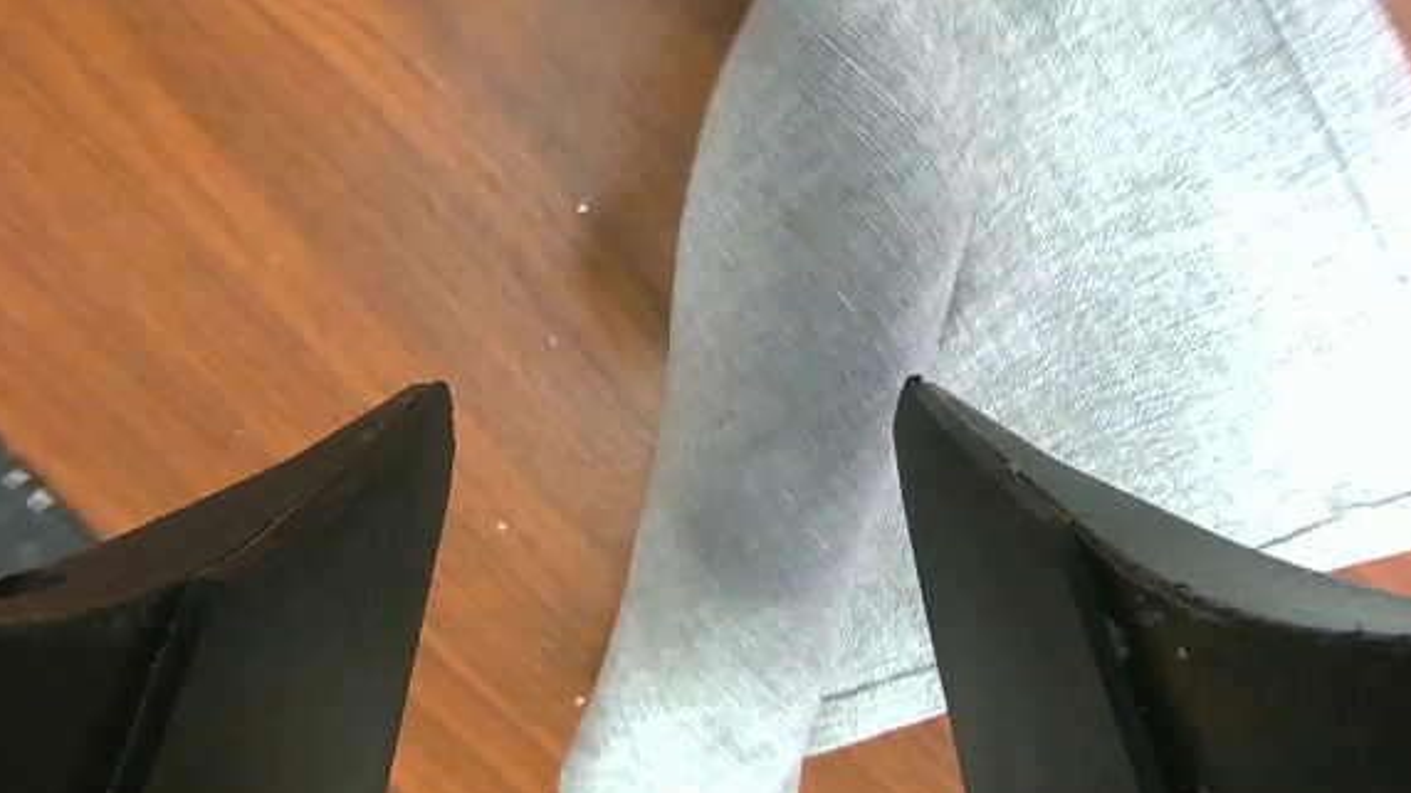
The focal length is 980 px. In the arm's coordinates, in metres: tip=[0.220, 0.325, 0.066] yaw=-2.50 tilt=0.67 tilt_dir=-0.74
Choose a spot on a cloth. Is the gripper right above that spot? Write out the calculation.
Cloth: at (1090, 161)
Spot straight below the gripper: (691, 359)
Gap right in the picture: about 0.073 m
Gap up in the picture: about 0.033 m
Picture right, in the arm's axes = (cos(yaw), sin(yaw)) = (cos(-2.50), sin(-2.50)) = (-0.801, -0.598)
Picture up, in the arm's axes = (-sin(yaw), cos(yaw)) = (0.598, -0.801)
Move = gap right * picture right + gap up * picture up = 0.073 * (-0.801, -0.598) + 0.033 * (0.598, -0.801) = (-0.039, -0.070) m
New position = tip + move = (0.220, 0.325) + (-0.039, -0.070) = (0.181, 0.255) m
Distance to move = sqrt((-0.039)^2 + (-0.070)^2) = 0.080 m
Lined up (within 0.02 m)? 0.080 >= 0.02, so no
